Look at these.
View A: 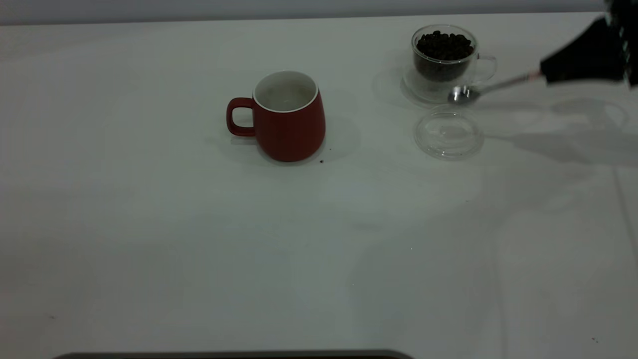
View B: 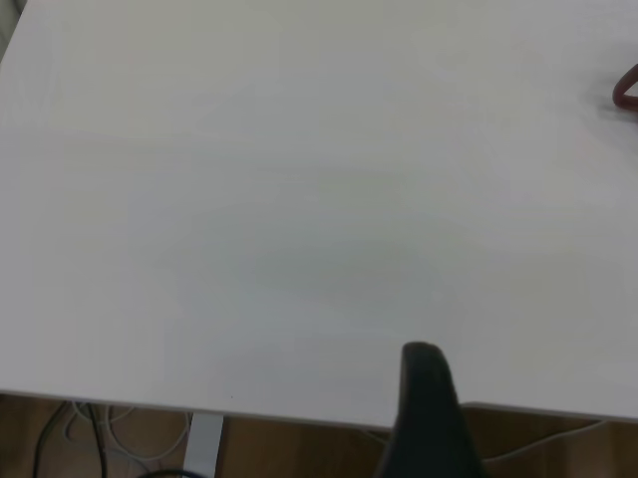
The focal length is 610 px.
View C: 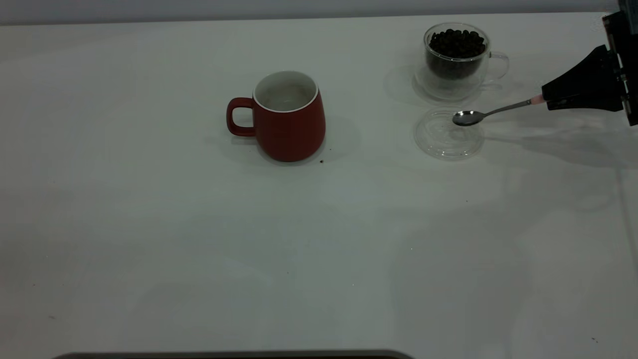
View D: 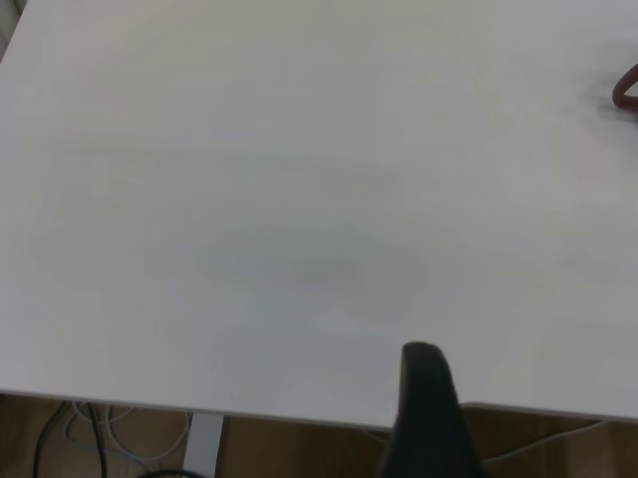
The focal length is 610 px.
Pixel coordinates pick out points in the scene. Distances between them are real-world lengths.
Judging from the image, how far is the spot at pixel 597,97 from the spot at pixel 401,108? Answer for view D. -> roughly 18.6 centimeters
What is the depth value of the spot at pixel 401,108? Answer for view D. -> roughly 57.3 centimeters
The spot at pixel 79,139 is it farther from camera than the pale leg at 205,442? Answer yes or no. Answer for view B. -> no
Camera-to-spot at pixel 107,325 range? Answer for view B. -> roughly 47.9 centimeters
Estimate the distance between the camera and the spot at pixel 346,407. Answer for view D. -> roughly 45.5 centimeters
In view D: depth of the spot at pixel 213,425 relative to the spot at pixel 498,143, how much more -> roughly 95.8 centimeters
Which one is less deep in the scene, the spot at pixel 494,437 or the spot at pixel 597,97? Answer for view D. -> the spot at pixel 597,97
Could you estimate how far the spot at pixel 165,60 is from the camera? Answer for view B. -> roughly 59.2 centimeters
